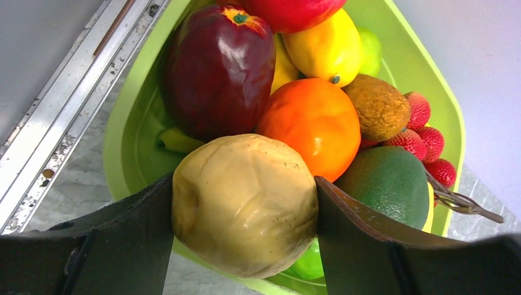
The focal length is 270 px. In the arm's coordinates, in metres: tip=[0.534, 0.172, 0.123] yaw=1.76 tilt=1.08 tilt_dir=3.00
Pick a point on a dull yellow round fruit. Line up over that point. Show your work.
Dull yellow round fruit: pixel (239, 185)
Spot straight below the gripper: (248, 180)
Offset right in the picture ≈ -0.022 m
Offset up in the picture ≈ -0.002 m
Picture right, in the arm's axes = (cos(yaw), sin(yaw)) = (cos(1.76), sin(1.76)) = (-0.188, 0.982)
Picture up, in the arm's axes = (-sin(yaw), cos(yaw)) = (-0.982, -0.188)
Move = offset right × picture right + offset up × picture up = -0.022 × (-0.188, 0.982) + (-0.002) × (-0.982, -0.188) = (0.006, -0.021) m
Goal = tip + move = (0.534, 0.172) + (0.006, -0.021) = (0.540, 0.151) m
Distance to move = √(0.006² + (-0.021)²) = 0.022 m
Lined up already (within 0.02 m)? 0.022 ≥ 0.02, so no
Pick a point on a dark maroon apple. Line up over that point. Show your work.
Dark maroon apple: pixel (218, 68)
Spot straight below the gripper: (248, 180)
Offset right in the picture ≈ -0.020 m
Offset up in the picture ≈ 0.061 m
Picture right, in the arm's axes = (cos(yaw), sin(yaw)) = (cos(1.76), sin(1.76)) = (-0.188, 0.982)
Picture up, in the arm's axes = (-sin(yaw), cos(yaw)) = (-0.982, -0.188)
Move = offset right × picture right + offset up × picture up = -0.020 × (-0.188, 0.982) + 0.061 × (-0.982, -0.188) = (-0.056, -0.031) m
Goal = tip + move = (0.534, 0.172) + (-0.056, -0.031) = (0.478, 0.141) m
Distance to move = √((-0.056)² + (-0.031)²) = 0.064 m
Lined up already (within 0.02 m)? 0.064 ≥ 0.02, so no
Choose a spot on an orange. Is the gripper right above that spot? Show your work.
Orange: pixel (310, 123)
Spot straight below the gripper: (248, 180)
Offset right in the picture ≈ 0.041 m
Offset up in the picture ≈ 0.036 m
Picture right, in the arm's axes = (cos(yaw), sin(yaw)) = (cos(1.76), sin(1.76)) = (-0.188, 0.982)
Picture up, in the arm's axes = (-sin(yaw), cos(yaw)) = (-0.982, -0.188)
Move = offset right × picture right + offset up × picture up = 0.041 × (-0.188, 0.982) + 0.036 × (-0.982, -0.188) = (-0.043, 0.033) m
Goal = tip + move = (0.534, 0.172) + (-0.043, 0.033) = (0.491, 0.205) m
Distance to move = √((-0.043)² + 0.033²) = 0.054 m
Lined up (within 0.02 m)? 0.054 ≥ 0.02, so no
